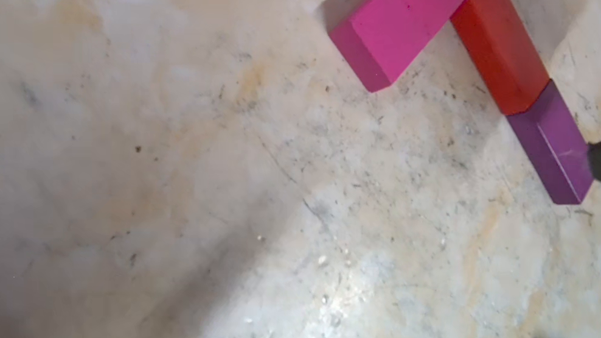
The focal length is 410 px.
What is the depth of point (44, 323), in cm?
11.1
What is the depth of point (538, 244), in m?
0.22
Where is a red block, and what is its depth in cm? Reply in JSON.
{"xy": [486, 22], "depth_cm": 19.3}
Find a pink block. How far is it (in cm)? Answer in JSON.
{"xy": [385, 35], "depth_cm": 16.1}
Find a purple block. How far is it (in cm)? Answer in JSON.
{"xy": [547, 131], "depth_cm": 20.8}
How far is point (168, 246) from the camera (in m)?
0.13
